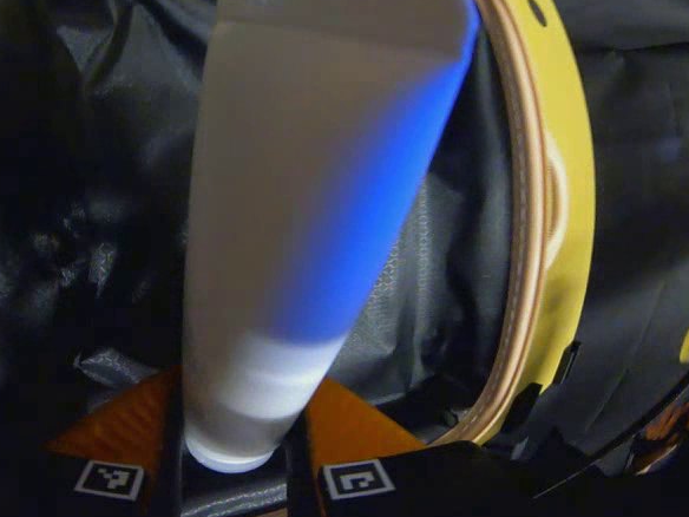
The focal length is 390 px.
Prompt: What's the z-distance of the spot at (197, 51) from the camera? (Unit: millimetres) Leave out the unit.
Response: 113

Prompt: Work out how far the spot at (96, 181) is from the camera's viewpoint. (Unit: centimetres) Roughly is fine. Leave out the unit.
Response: 10

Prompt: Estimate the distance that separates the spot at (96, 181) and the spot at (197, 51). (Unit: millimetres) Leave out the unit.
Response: 69

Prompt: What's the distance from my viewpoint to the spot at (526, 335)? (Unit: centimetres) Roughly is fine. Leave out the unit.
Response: 17

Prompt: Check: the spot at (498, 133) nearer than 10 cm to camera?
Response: no

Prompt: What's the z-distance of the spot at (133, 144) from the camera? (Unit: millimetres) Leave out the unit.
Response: 109

